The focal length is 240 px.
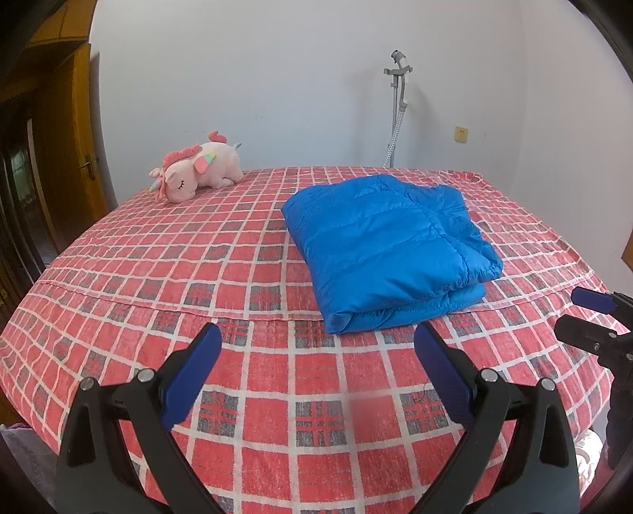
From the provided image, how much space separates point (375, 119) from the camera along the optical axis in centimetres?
109.9

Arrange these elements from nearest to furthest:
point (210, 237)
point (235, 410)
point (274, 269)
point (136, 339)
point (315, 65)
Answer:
point (235, 410) < point (136, 339) < point (274, 269) < point (210, 237) < point (315, 65)

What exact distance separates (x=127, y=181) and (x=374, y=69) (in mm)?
1695

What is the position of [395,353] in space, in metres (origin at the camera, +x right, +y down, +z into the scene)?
(0.080, 0.097, 0.231)

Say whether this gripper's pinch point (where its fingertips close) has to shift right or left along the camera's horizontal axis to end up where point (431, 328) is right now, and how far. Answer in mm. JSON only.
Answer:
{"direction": "right", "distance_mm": 51}

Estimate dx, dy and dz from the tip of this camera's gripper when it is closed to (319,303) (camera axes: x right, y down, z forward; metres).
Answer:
(0.001, 0.008, 0.109)

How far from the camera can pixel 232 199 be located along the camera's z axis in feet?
1.968

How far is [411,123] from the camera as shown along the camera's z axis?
1097mm

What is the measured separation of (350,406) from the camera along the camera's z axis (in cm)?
18.5

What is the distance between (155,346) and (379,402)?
0.248 metres

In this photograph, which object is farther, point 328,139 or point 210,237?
point 328,139

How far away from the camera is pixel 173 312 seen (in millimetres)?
269

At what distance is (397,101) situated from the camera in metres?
0.905

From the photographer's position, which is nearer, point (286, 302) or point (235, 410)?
point (235, 410)

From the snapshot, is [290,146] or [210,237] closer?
[210,237]

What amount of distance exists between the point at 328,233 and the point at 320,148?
42.27 inches

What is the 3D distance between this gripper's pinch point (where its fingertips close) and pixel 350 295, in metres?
0.092

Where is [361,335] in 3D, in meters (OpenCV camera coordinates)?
(0.047, 0.082, 0.252)

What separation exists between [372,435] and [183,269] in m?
0.346

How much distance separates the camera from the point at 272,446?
0.152 m

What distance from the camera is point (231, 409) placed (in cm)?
17.8

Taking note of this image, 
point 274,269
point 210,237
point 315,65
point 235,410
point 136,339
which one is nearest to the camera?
point 235,410

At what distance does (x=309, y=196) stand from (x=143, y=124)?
56.93 inches

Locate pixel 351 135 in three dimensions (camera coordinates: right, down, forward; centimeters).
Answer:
(17.7, -65.4, 115.4)

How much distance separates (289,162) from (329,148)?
0.232 meters

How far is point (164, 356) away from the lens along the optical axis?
0.215 m

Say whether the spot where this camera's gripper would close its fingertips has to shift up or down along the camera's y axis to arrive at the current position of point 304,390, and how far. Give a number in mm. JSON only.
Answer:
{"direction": "down", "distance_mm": 85}
